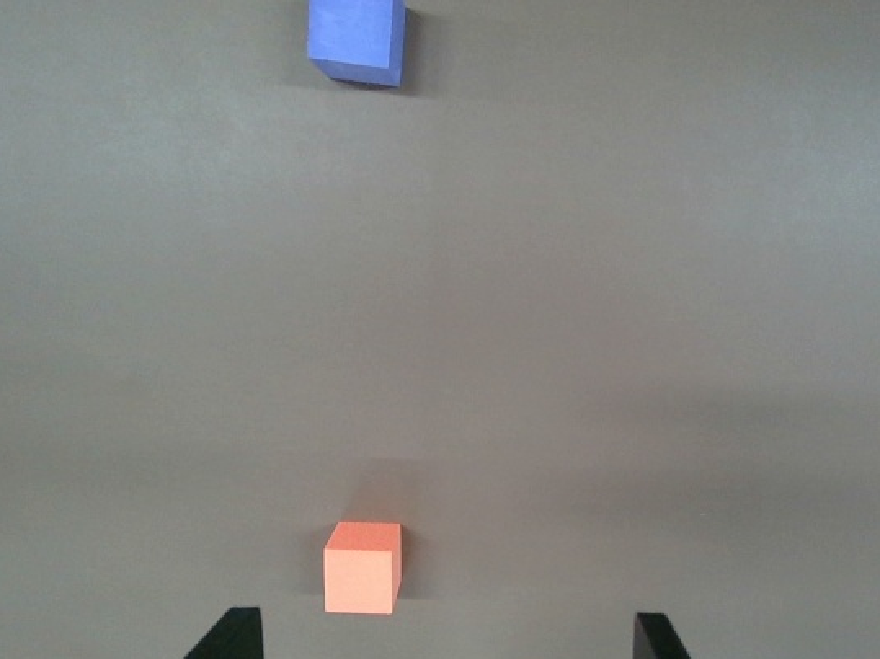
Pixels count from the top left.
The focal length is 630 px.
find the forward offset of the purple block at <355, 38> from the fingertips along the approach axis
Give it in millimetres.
It's 331 millimetres.
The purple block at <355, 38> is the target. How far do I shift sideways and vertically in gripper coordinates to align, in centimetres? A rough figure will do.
Move the gripper 9 centimetres left and 28 centimetres up.
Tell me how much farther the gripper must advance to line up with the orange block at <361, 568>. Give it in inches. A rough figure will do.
Around 15 inches forward.
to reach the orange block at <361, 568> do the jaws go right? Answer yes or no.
no
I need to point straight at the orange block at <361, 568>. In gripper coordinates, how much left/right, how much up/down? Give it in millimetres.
Aligning the claw with the orange block at <361, 568> in the gripper's own frame takes 105 millimetres left and 142 millimetres down.
